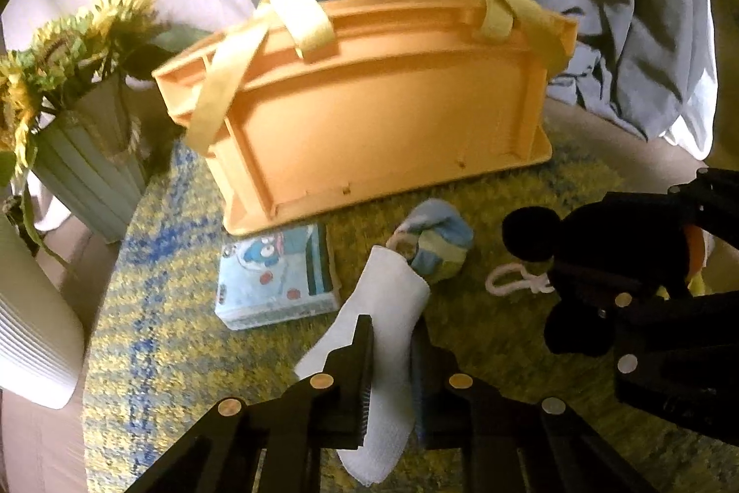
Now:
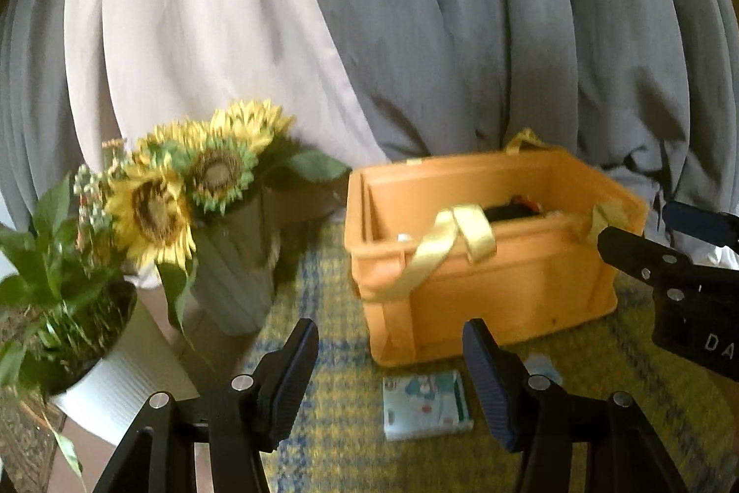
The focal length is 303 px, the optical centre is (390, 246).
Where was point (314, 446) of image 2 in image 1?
[160, 349]
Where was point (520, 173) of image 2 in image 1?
hidden
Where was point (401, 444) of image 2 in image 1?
[248, 336]
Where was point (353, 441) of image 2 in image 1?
[197, 338]
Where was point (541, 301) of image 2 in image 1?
[436, 134]
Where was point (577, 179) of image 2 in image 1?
hidden
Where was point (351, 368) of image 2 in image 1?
[205, 247]
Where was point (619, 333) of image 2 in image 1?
[558, 189]
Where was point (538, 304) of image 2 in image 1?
[433, 138]
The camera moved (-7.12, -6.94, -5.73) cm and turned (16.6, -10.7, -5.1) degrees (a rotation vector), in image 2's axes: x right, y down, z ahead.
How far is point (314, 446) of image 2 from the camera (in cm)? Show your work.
Same point in image 1: (160, 349)
Lens distortion: too large to triangulate
Depth by eye ≈ 21.5 cm
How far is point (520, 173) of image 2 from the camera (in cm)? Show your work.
Same point in image 1: hidden, so can't triangulate
Depth by eye ≈ 36.7 cm
